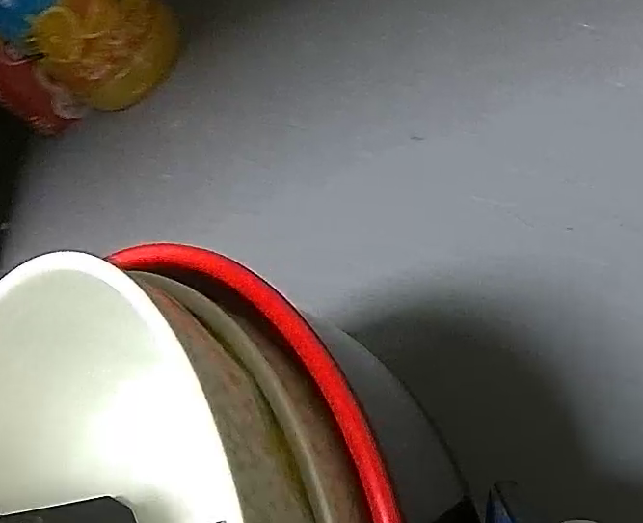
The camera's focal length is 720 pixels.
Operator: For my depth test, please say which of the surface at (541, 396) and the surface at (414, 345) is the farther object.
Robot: The surface at (414, 345)
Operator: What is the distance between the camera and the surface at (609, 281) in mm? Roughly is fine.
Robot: 219 millimeters
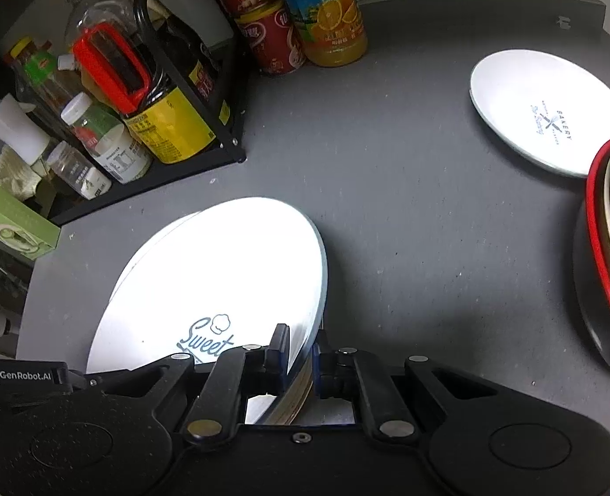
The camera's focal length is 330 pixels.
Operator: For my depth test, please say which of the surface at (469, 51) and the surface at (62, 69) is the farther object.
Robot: The surface at (469, 51)
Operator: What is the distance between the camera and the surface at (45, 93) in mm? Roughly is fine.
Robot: 259 millimeters
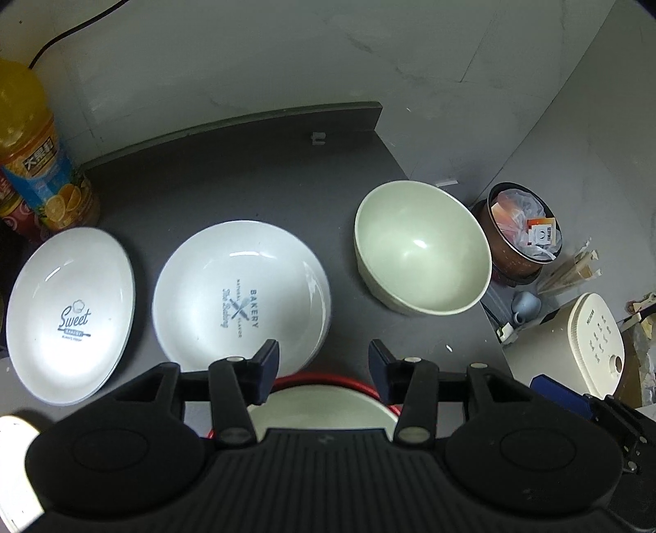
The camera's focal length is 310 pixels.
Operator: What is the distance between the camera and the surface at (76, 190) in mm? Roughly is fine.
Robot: 243 millimeters
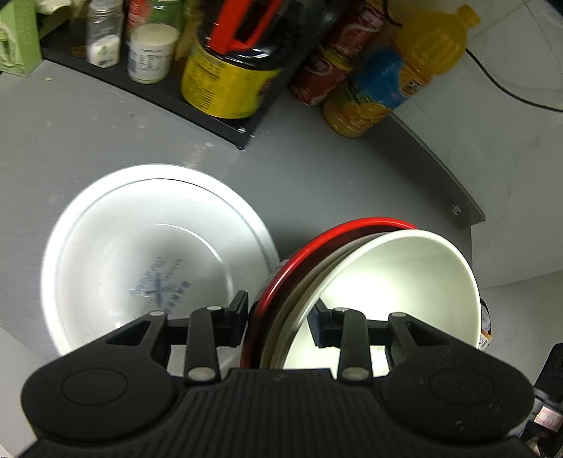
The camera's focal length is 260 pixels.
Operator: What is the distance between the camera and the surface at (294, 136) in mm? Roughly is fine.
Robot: 329 millimeters
